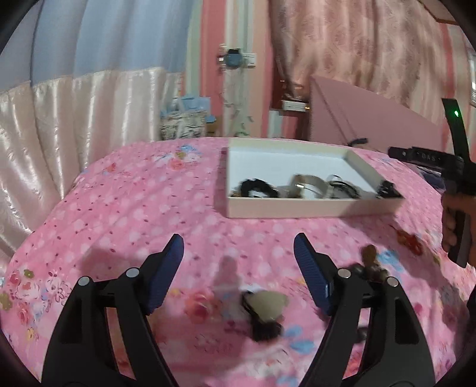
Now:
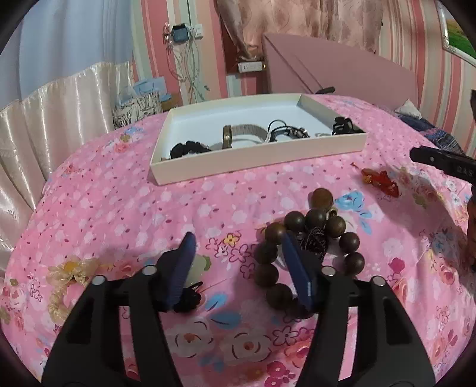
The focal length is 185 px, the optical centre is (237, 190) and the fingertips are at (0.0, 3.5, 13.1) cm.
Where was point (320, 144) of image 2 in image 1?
[369, 205]
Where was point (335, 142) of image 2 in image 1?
[380, 205]
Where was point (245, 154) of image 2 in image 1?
[312, 205]
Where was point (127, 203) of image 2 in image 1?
[194, 229]
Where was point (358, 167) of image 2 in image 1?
[394, 228]
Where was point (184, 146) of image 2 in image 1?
[252, 183]
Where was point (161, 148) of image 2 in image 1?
[229, 180]
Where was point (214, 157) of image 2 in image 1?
[286, 203]
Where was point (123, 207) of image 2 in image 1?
[190, 232]
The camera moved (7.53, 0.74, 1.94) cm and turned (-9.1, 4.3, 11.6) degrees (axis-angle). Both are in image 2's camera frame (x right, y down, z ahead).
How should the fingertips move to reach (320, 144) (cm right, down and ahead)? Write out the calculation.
In image 1: (369, 205)
Lens distortion: too large to triangulate
Estimated depth ≈ 23.1 cm
Right of the camera ≈ 11.5 cm
Down from the camera ≈ -6.3 cm
Offset = (right, down, depth) - fingertips = (11.5, -6.3, 23.1) - (0.0, 3.5, 13.1) = (11.5, -9.8, 10.0) cm
Is that point where the fingertips would close? no
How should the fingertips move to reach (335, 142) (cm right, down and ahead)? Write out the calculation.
In image 1: (380, 205)
Lens distortion: too large to triangulate
Estimated depth ≈ 23.3 cm
Right of the camera ≈ 14.1 cm
Down from the camera ≈ -6.8 cm
Offset = (right, down, depth) - fingertips = (14.1, -6.8, 23.3) - (0.0, 3.5, 13.1) = (14.1, -10.3, 10.2) cm
Is that point where the fingertips would close? no
